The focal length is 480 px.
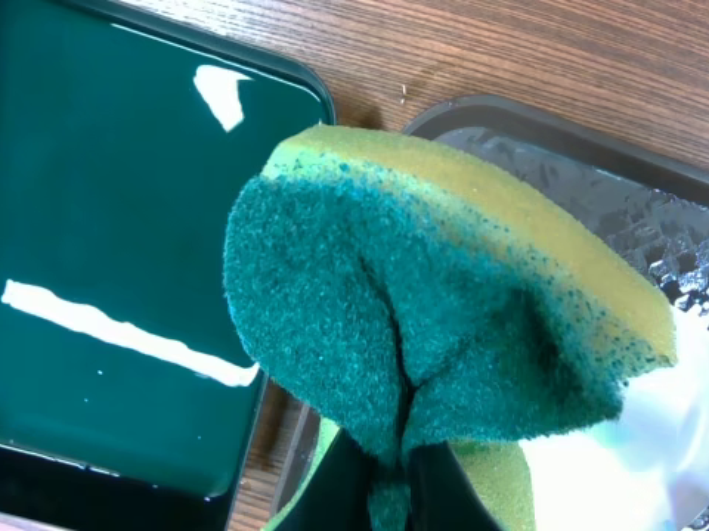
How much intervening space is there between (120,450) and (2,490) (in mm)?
61

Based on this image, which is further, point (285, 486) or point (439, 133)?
point (285, 486)

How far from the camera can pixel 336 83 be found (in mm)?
232

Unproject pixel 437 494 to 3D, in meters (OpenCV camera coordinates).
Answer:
(0.011, 0.030, 0.062)

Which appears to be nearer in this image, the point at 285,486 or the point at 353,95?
the point at 353,95

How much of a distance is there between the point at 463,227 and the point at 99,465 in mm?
322

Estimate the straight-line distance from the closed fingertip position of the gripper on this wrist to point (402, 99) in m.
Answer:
0.179

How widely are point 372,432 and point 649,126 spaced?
0.226 m

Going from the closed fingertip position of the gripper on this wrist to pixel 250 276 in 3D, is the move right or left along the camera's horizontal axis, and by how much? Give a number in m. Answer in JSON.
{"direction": "left", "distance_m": 0.023}

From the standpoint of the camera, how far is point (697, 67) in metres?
0.214

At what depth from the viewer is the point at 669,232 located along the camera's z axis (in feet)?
0.768

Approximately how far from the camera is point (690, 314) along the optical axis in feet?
0.807

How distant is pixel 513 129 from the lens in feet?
0.734

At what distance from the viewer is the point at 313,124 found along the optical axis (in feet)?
0.773

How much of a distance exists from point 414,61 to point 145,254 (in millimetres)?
170

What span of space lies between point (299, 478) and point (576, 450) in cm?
16.9

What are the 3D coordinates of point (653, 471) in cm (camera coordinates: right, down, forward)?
(17.9, 12.4, 27.1)

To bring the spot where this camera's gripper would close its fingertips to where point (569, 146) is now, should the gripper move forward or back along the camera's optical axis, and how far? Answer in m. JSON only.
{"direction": "forward", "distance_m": 0.129}

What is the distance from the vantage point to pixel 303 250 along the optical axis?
0.073 metres

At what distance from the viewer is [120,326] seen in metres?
0.278

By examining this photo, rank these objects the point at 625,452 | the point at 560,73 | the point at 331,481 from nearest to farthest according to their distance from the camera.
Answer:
the point at 331,481, the point at 560,73, the point at 625,452

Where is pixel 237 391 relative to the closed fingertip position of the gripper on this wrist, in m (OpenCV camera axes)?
(-0.074, 0.039, 0.189)

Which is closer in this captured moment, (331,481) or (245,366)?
(331,481)

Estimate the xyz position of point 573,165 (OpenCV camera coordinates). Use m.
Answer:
(0.109, -0.050, 0.229)

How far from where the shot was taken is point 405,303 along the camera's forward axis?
7.2 cm

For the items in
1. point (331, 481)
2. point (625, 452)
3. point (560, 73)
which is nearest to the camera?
point (331, 481)

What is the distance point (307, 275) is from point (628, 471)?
0.289 metres
